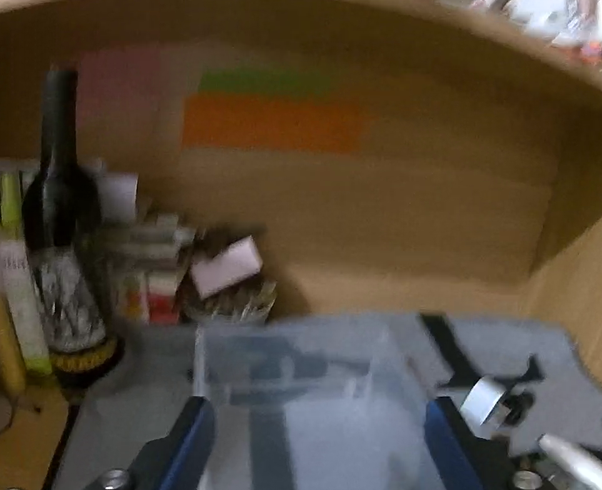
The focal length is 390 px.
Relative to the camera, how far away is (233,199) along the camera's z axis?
0.458 m

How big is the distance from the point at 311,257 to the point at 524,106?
1.234 feet

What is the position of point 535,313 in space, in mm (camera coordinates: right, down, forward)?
(377, 97, 528)

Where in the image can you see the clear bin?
[321,464]

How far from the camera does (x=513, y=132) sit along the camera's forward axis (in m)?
0.470

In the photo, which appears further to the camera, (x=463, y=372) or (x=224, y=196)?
(x=224, y=196)

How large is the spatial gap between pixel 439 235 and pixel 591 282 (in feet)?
0.762

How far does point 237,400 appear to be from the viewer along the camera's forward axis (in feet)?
1.051

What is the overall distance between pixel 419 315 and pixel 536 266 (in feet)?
0.756

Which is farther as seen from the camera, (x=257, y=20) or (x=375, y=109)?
(x=375, y=109)

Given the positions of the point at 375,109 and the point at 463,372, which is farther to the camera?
the point at 375,109

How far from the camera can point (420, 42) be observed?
30.3 centimetres

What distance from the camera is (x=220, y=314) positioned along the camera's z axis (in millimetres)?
393

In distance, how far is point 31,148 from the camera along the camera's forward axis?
0.384 m

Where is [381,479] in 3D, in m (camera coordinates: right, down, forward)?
(0.062, 0.181, 0.255)

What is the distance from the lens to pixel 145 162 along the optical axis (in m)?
0.424

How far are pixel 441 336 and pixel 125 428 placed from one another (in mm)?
383

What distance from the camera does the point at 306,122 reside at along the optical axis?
1.439 feet
